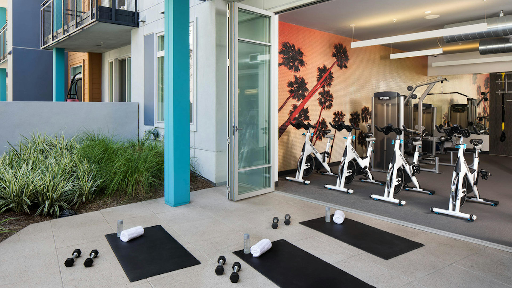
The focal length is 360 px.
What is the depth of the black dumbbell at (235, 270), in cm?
245.7
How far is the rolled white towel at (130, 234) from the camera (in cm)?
323.0
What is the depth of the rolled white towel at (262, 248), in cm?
287.7
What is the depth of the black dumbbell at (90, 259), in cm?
267.8
